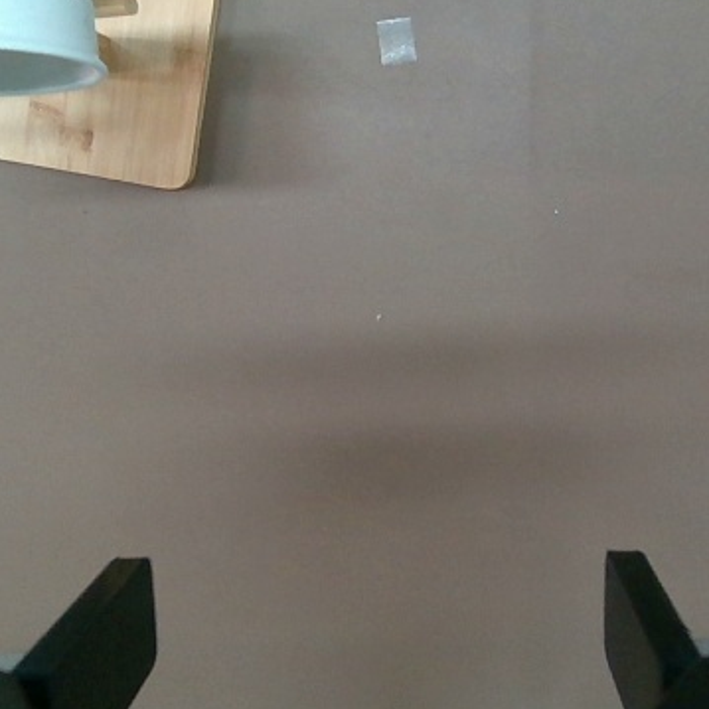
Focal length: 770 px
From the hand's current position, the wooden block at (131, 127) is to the left.
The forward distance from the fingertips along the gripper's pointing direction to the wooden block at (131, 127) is 37.1 cm.
